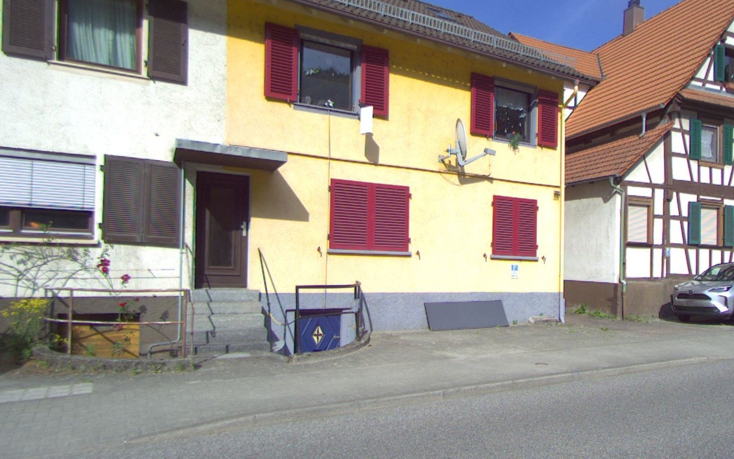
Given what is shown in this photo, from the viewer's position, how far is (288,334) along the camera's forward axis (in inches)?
368

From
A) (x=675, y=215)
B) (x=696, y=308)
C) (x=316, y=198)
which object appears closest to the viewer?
(x=316, y=198)

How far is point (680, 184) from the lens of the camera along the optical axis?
1453 cm

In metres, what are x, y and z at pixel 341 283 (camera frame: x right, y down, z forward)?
(-0.46, 0.99, 9.75)

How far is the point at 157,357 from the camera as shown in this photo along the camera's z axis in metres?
8.03

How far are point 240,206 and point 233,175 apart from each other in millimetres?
547

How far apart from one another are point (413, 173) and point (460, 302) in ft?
9.14

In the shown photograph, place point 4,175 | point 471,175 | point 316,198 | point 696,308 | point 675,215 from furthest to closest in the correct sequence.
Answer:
point 675,215
point 696,308
point 471,175
point 316,198
point 4,175

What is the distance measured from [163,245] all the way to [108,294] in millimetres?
1959

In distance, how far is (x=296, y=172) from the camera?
954 cm

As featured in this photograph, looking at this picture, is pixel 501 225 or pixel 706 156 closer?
pixel 501 225

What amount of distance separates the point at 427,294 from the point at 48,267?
20.9 feet

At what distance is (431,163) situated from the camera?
10.7 m

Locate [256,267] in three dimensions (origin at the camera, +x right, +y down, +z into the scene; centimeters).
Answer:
(-190, 64, 922)

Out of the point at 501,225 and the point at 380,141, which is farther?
the point at 501,225

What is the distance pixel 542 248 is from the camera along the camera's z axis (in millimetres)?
11668

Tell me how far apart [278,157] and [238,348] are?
2.90 metres

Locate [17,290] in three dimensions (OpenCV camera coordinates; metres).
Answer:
(-4.97, 0.86, 7.94)

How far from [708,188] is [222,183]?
1413 cm

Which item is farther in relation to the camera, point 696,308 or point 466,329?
point 696,308

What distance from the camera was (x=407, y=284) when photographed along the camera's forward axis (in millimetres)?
10271

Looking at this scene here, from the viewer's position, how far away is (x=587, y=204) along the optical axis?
47.7ft

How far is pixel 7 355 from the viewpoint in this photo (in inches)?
292
